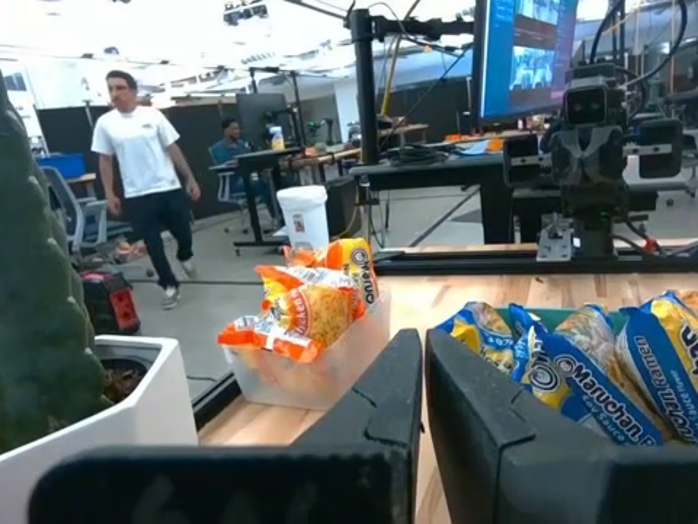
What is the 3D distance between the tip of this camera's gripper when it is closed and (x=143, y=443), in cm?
19.3

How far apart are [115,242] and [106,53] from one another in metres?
2.095

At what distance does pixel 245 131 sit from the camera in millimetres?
4672

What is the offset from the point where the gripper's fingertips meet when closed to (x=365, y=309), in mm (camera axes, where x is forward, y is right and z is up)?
(385, 1, -29)

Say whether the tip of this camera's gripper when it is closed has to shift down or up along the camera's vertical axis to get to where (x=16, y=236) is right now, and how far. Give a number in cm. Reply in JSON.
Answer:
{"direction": "up", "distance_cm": 3.2}

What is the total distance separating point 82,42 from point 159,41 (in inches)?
28.33

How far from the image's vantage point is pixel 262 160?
475.9 centimetres

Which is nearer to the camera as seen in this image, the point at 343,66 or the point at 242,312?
the point at 242,312

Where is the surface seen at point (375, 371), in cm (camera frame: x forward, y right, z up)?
(8.1, 0.5, -1.9)

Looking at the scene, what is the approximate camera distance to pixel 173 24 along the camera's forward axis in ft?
16.592

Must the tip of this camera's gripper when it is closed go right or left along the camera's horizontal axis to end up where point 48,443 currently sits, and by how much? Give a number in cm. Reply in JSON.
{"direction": "left", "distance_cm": 14.9}

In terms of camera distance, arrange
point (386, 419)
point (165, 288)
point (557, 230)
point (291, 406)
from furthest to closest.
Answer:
point (165, 288), point (557, 230), point (291, 406), point (386, 419)

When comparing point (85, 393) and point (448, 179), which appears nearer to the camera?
point (85, 393)

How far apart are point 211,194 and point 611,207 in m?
5.464

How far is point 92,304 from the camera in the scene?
316.6cm

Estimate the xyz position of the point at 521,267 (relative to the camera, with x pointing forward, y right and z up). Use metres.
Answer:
(0.725, 0.272, -0.008)

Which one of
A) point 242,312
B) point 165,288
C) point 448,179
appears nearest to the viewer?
point 448,179

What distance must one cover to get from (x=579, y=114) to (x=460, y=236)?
130.75 inches

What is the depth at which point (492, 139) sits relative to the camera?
48.98 inches

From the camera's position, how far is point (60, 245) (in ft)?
0.853

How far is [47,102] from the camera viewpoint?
4.853 meters

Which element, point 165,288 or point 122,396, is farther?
point 165,288

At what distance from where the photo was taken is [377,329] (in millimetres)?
533

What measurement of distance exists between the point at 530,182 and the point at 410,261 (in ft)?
1.025

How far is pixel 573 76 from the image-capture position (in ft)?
1.847

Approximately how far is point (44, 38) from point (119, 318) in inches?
130.77

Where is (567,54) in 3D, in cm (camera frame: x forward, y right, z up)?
(127.8, 61.4, 58.0)
